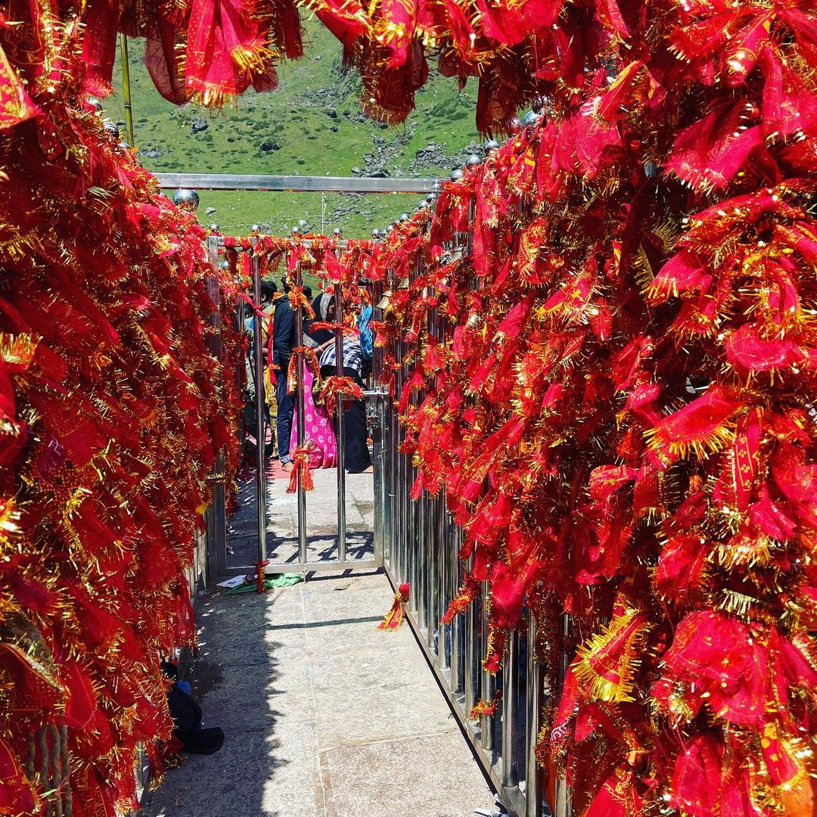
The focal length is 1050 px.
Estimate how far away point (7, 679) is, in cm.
231.7
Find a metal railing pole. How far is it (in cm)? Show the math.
Pixel: (218, 467)
Endpoints: (211, 239), (218, 575)
Size in pixels = sqrt((218 - 211)^2 + (575 - 239)^2) = 336 px
Real size ≈ 150.4 cm
Distance = focal length * real size / size in pixels = 1050 * 150.4 / 336 = 470.0 cm
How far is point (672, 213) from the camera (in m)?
2.423
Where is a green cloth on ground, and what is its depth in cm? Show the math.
Pixel: (267, 583)
Endpoints: (225, 591), (302, 576)
Size in pixels = sqrt((302 - 225)^2 + (591 - 576)^2) = 78 px
Real size ≈ 35.9 cm
Distance = focal length * real size / size in pixels = 1050 * 35.9 / 78 = 483.3 cm
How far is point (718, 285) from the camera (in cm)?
229.2
